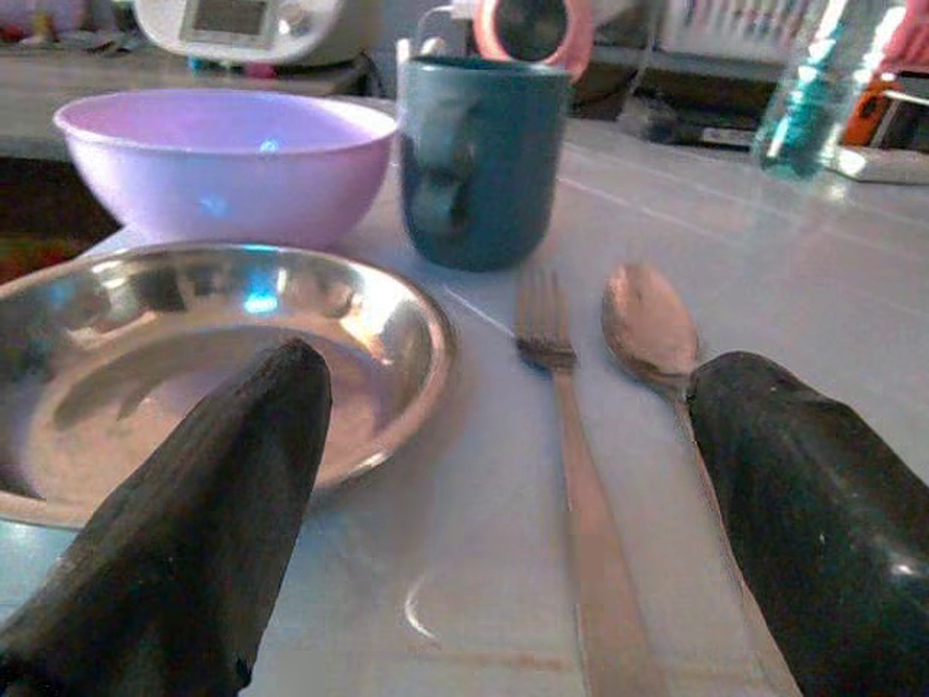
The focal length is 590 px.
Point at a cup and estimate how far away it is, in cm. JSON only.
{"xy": [482, 122], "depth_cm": 24.1}
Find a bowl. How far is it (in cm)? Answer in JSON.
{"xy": [214, 166], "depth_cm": 21.0}
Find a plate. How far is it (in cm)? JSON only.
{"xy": [118, 340], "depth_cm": 20.0}
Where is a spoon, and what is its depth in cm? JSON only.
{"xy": [649, 330], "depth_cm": 23.5}
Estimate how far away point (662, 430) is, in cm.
20.3
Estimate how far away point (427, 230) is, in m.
0.254
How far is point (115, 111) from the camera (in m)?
0.275
